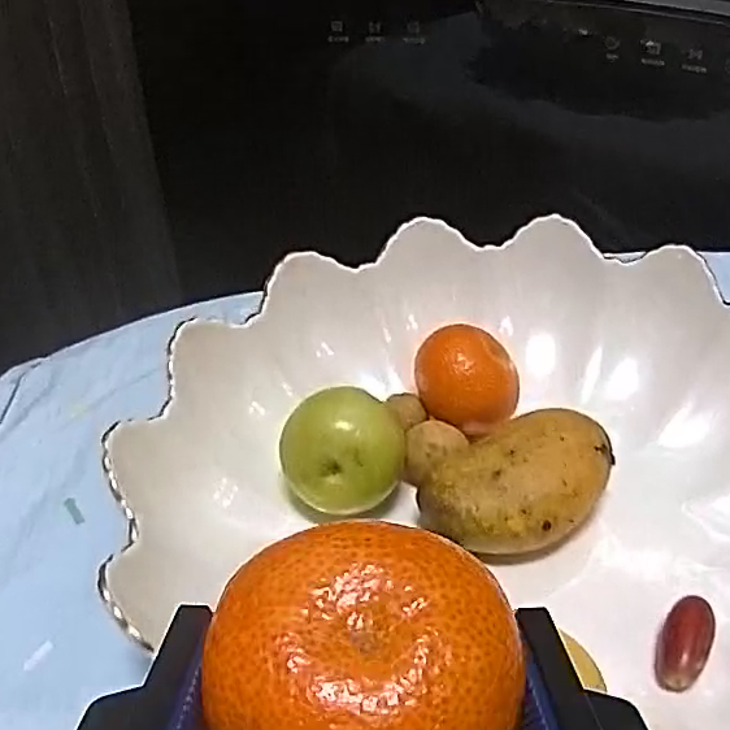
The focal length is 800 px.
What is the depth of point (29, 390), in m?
0.388
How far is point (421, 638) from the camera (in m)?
0.094
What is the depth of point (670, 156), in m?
0.496
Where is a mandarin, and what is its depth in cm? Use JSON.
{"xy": [359, 687], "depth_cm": 9.0}
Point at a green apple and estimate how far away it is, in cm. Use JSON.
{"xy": [344, 440], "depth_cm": 28.8}
